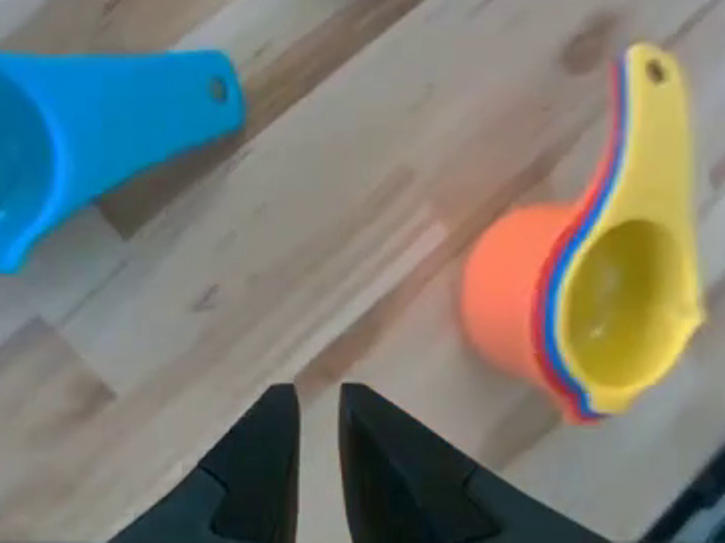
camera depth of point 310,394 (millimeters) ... 276
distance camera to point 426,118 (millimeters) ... 287
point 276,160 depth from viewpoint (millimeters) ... 256
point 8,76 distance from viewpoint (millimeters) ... 181
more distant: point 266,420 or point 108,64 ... point 108,64
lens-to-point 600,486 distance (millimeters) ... 369
